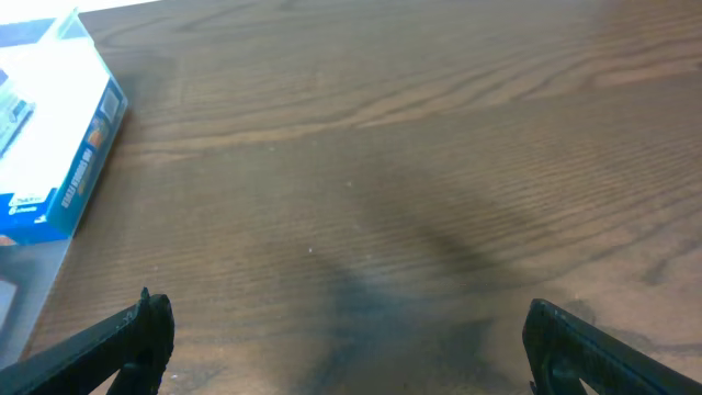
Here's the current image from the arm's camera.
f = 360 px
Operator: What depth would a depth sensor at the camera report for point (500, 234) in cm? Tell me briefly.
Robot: Estimated at 23.9 cm.
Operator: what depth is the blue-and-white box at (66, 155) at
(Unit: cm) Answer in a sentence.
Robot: The blue-and-white box at (66, 155) sits about 27.9 cm away.
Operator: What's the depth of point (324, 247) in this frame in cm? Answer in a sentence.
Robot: Its depth is about 24.5 cm.
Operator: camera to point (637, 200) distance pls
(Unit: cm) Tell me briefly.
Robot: Approximately 24.6 cm.
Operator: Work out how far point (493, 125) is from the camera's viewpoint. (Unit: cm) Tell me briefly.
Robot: 30.2 cm or so.
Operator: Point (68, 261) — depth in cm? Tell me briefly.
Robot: Maybe 25.6 cm.
